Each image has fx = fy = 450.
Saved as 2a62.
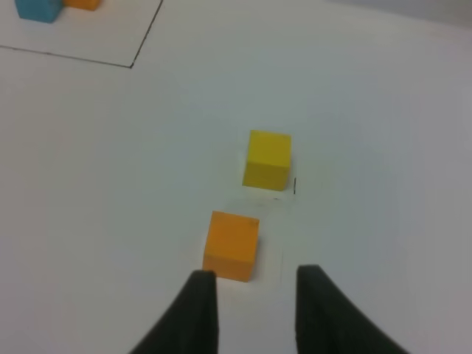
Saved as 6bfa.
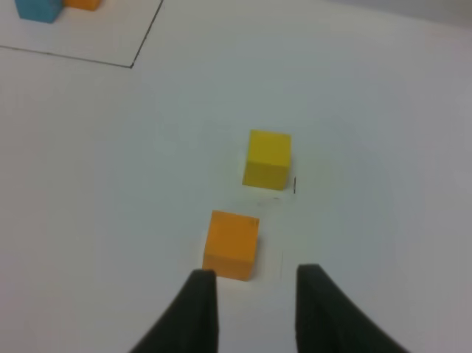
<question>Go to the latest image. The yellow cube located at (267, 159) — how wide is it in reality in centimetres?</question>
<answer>around 4.1 centimeters</answer>
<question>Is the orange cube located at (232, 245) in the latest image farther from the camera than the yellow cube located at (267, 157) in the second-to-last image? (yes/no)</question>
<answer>no</answer>
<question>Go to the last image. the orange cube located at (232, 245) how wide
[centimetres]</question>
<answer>around 4.1 centimeters</answer>
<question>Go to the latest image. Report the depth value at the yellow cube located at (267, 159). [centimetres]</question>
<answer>around 41.0 centimeters</answer>
